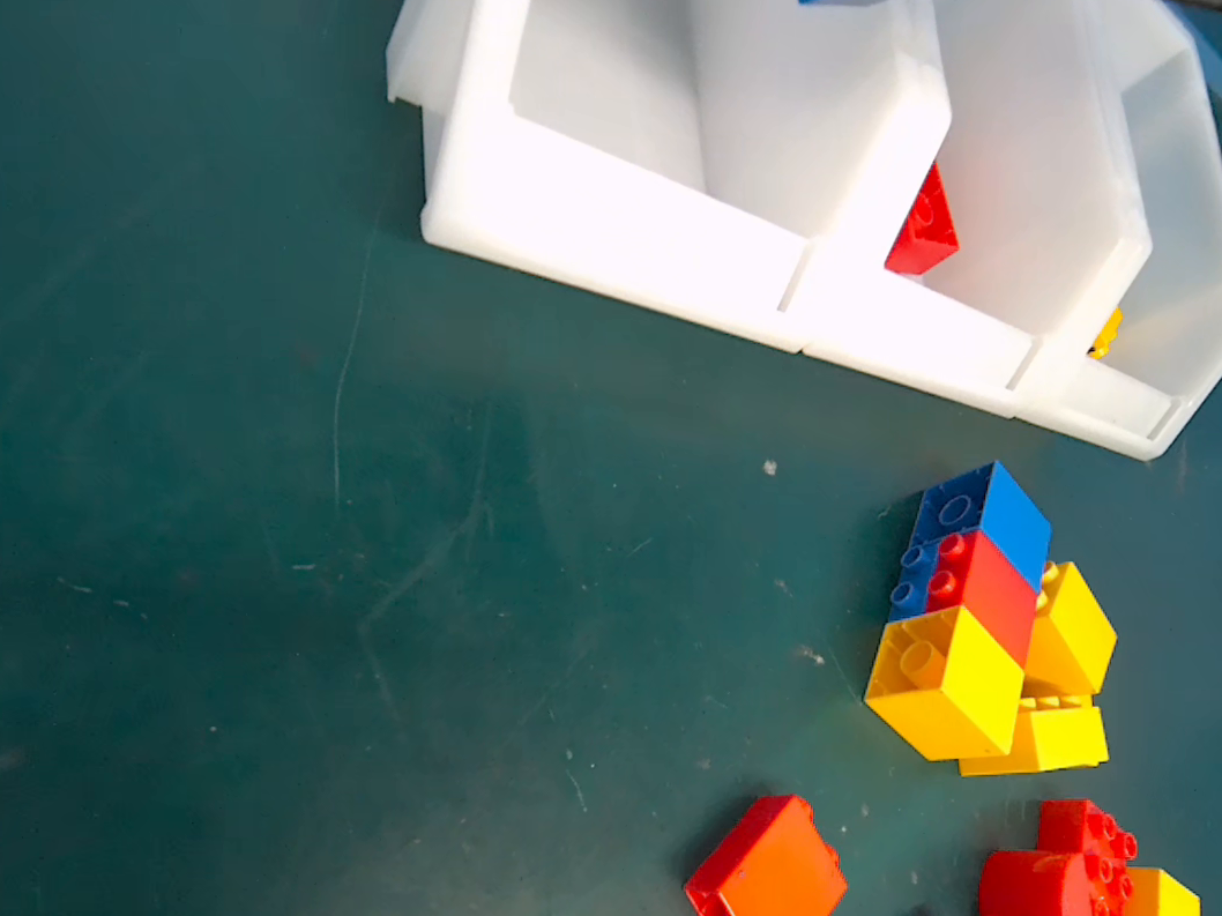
If this photo were rotated a quarter turn clockwise, which part would the yellow lego @ [948, 679] end up in, bottom or top?
bottom

The yellow brick @ [1056, 722] should sit in the middle of the final image. Adding canvas is not allowed, only trimming: which side, left or right?
left

